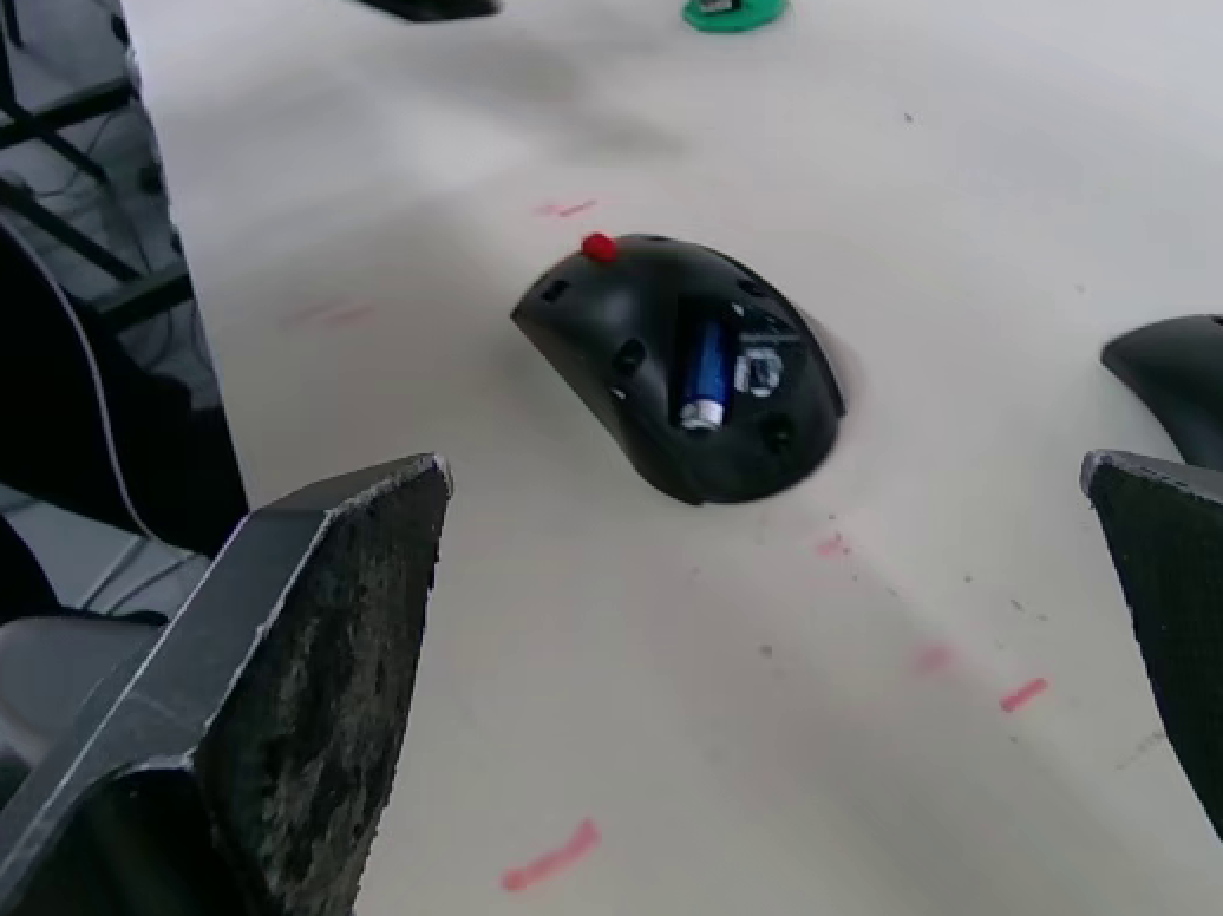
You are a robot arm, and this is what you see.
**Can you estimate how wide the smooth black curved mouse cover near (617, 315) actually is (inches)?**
2.3 inches.

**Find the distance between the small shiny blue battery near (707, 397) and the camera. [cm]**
23.4 centimetres.

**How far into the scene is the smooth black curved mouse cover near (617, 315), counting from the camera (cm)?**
25.0 centimetres.

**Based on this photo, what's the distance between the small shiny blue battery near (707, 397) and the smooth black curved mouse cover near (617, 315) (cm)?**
3.7 centimetres.

